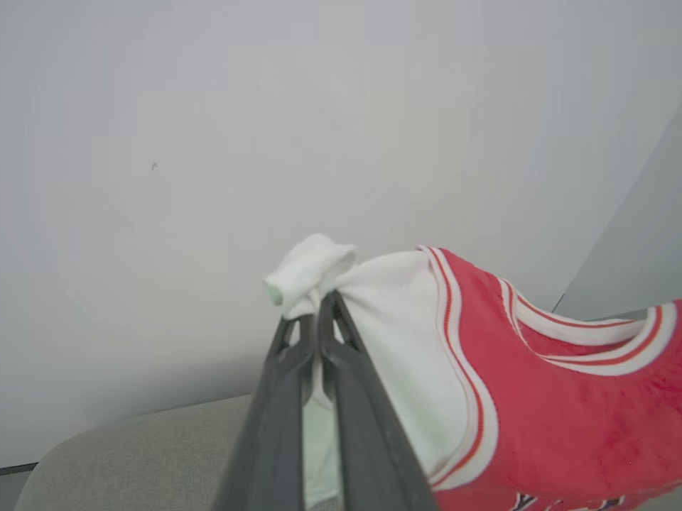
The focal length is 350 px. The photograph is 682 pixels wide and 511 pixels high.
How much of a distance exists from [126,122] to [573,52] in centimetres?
50.9

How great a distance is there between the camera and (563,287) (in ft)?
2.307

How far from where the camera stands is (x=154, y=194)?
38.7 cm

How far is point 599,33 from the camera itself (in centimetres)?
40.1

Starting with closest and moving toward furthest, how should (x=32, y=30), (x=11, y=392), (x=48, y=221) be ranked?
(x=32, y=30)
(x=48, y=221)
(x=11, y=392)

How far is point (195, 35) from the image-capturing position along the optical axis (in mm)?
306

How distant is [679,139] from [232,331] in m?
0.757

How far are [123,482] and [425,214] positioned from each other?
529 millimetres

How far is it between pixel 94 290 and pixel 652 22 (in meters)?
0.787

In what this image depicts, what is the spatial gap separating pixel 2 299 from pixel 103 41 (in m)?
0.374

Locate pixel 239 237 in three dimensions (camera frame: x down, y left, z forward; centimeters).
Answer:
(-2.4, 13.4, 45.2)

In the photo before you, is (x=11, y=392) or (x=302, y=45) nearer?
(x=302, y=45)

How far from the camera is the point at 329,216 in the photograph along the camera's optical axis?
46.5cm

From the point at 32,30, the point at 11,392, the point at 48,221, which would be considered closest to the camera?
the point at 32,30

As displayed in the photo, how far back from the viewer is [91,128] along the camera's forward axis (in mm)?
329

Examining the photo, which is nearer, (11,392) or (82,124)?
(82,124)

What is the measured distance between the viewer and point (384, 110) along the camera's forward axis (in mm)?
395

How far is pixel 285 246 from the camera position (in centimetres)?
47.7

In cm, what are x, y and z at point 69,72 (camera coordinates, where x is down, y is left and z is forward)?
(-17.2, 25.3, 29.6)

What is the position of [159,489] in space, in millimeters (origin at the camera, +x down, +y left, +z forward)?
(290, 223, 413)

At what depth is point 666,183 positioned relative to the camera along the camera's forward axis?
588 mm

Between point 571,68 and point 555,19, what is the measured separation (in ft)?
0.217
